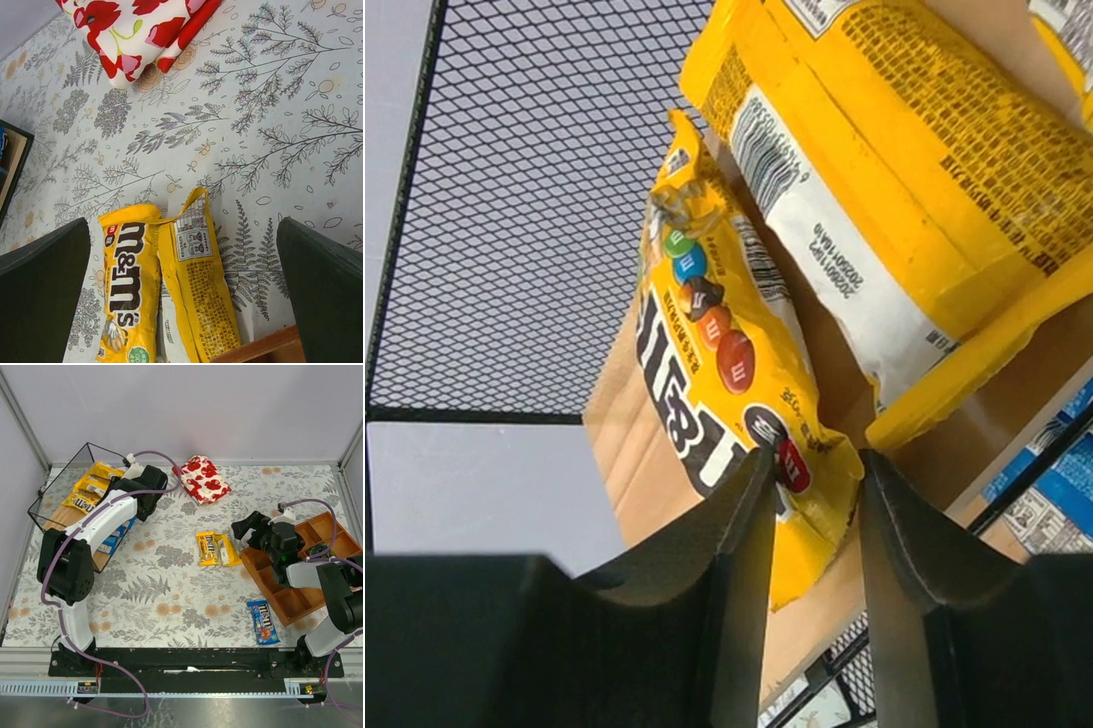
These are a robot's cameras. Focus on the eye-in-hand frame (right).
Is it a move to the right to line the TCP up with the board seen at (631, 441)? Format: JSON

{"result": false}

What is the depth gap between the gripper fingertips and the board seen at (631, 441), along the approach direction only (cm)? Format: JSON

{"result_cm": 5.7}

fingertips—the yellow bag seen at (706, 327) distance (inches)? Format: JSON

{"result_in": 1.5}

